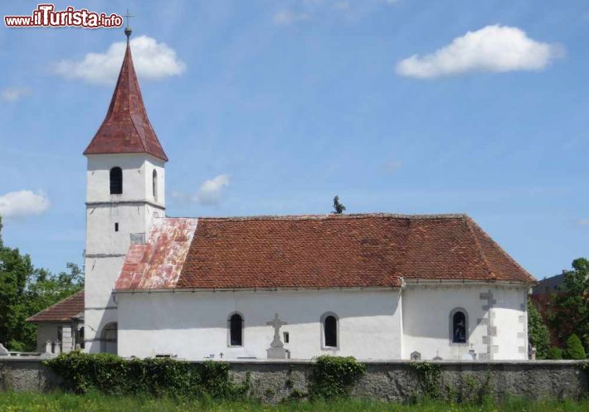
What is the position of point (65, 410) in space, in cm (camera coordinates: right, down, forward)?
(-735, 659, 3528)

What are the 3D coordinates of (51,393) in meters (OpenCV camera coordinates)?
(-8.53, 6.59, 38.60)

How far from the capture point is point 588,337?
6938cm

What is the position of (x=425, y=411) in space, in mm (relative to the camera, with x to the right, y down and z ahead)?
(4103, 6421, 34252)

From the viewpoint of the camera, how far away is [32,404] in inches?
1425

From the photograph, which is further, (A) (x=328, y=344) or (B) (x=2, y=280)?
(B) (x=2, y=280)

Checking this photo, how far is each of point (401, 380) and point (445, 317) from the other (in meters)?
11.0

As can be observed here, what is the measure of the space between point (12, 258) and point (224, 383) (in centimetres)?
3315

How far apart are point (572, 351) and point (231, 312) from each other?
22315 millimetres

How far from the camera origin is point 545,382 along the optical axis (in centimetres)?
3538

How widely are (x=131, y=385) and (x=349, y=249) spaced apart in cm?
1467

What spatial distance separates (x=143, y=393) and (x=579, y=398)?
14.5 m

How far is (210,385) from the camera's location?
122ft

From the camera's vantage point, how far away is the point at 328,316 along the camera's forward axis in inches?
1879

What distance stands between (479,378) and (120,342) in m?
19.3

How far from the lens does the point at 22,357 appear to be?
39408mm

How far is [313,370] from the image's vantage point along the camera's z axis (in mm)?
36908

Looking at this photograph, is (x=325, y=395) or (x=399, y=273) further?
(x=399, y=273)

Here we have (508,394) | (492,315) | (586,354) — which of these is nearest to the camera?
(508,394)

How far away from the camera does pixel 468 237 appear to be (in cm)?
4922

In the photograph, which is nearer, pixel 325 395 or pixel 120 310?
pixel 325 395

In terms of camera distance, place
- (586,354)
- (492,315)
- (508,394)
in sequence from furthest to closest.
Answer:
(586,354)
(492,315)
(508,394)

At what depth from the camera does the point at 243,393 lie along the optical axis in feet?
122
